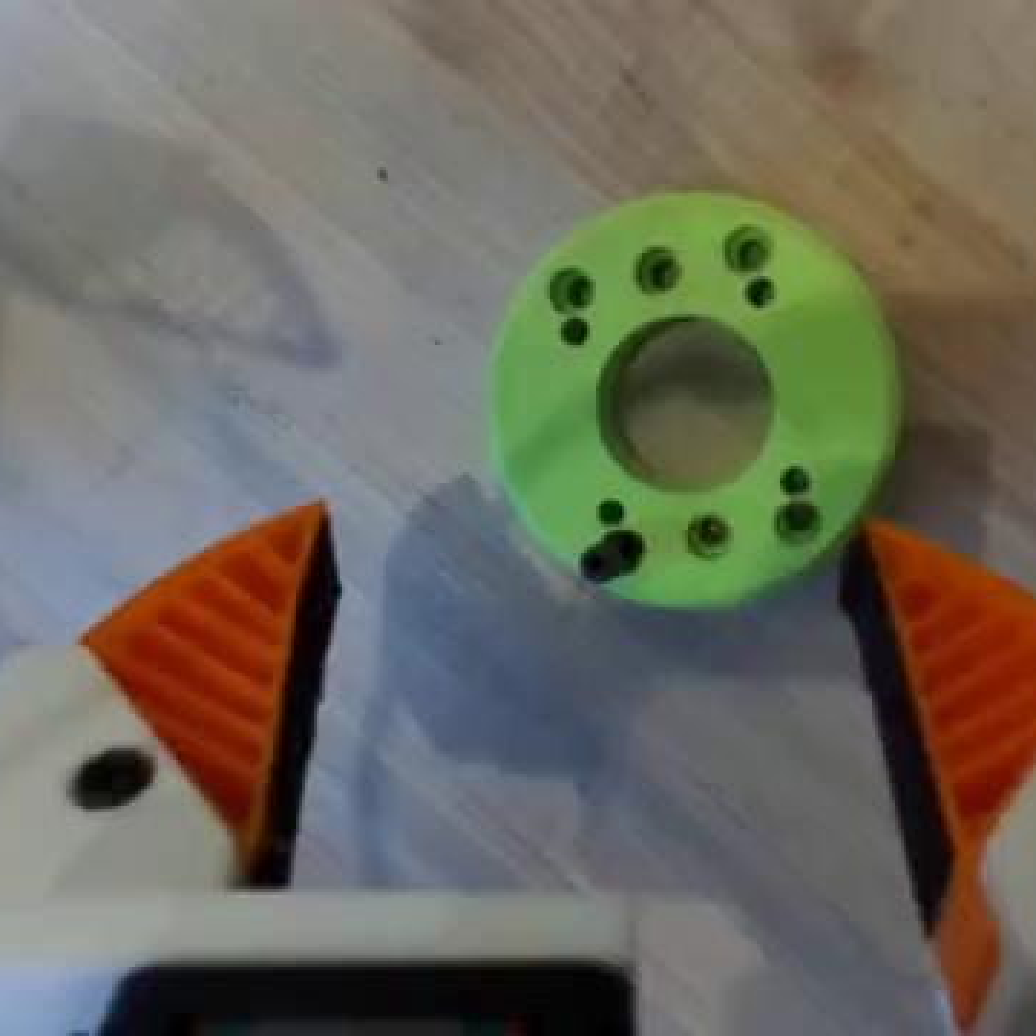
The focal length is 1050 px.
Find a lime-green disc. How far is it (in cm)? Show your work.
Pixel: (683, 257)
Edges: (696, 194), (696, 605)
Size in pixels = 605 - 194 = 411 px
Actual size ≈ 8.7 cm
Depth = focal length · actual size / size in pixels = 1050 · 8.7 / 411 = 22.2 cm
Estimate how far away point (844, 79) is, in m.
0.227
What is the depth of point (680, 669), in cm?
25.1
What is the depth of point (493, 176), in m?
0.246
